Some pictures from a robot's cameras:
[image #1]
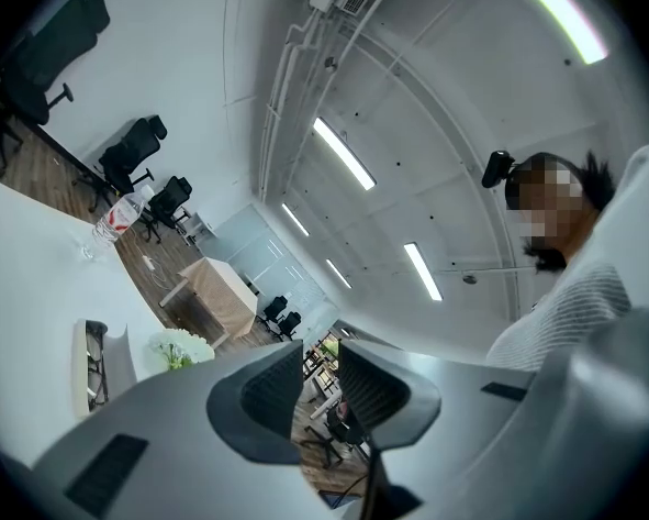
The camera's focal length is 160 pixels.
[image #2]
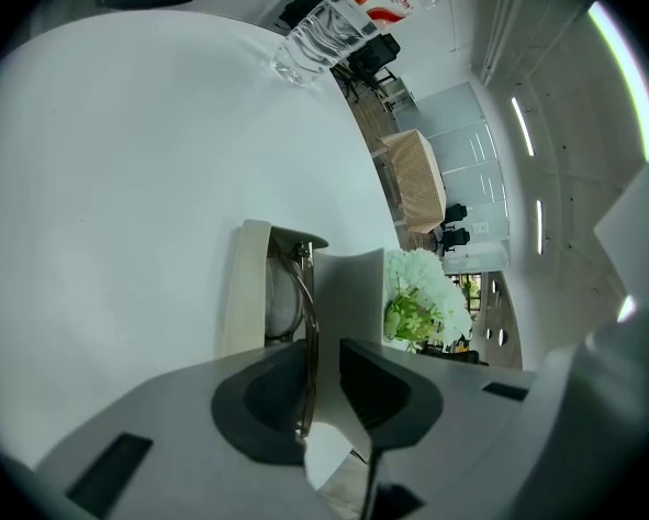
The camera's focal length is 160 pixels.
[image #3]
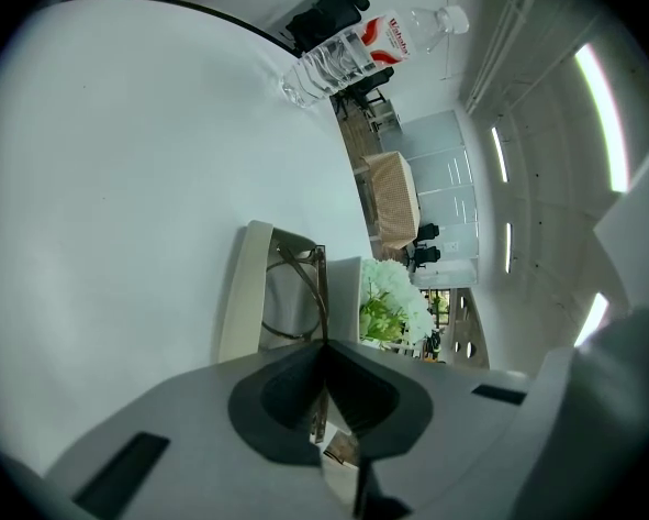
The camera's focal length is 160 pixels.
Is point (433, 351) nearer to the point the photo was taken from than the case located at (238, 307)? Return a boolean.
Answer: False
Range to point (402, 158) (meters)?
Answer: Roughly 1.31 m
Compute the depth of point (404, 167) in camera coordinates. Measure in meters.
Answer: Roughly 1.34 m
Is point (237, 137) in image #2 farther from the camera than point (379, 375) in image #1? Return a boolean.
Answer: True
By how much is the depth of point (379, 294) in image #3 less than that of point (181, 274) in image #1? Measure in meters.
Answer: 1.06 m
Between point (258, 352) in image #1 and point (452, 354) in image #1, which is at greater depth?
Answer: Point (452, 354) in image #1
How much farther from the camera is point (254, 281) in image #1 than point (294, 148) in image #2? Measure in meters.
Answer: 4.42 m
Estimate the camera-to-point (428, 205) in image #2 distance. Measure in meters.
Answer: Roughly 1.24 m
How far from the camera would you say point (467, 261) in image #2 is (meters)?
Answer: Roughly 3.76 m
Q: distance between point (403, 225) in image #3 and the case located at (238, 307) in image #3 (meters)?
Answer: Roughly 1.57 m
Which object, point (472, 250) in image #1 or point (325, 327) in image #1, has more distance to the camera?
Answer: Point (325, 327) in image #1
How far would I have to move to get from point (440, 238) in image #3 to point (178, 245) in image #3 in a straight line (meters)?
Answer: Roughly 5.11 m
